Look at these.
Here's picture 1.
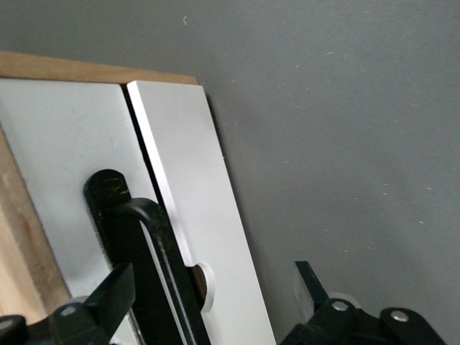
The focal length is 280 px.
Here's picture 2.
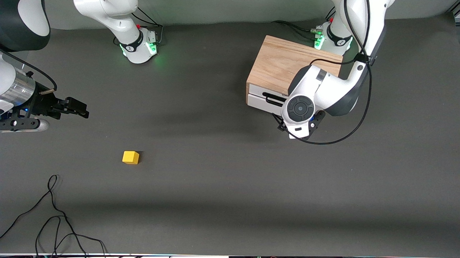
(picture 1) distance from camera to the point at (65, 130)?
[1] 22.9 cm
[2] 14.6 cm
[2] 14.6 cm
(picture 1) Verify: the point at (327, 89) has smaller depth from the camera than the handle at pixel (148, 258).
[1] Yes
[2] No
[2] No
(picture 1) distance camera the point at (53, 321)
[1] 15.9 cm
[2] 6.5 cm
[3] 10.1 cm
[3] 10.1 cm
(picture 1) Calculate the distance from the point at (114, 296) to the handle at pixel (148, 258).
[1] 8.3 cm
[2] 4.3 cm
[2] 4.3 cm
